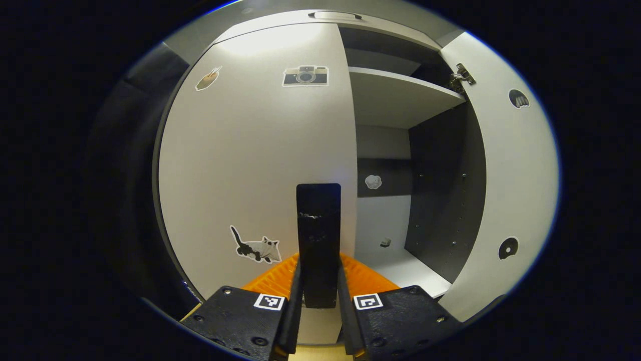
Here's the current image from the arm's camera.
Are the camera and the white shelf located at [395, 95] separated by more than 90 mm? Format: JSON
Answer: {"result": true}
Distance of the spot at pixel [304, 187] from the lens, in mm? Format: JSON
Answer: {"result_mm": 100}
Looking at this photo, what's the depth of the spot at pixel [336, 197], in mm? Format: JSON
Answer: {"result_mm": 99}
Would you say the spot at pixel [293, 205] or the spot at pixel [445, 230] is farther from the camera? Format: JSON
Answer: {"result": "spot at pixel [445, 230]"}
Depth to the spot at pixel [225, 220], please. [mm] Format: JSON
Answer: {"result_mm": 139}
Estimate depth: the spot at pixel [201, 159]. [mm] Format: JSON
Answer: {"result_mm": 136}
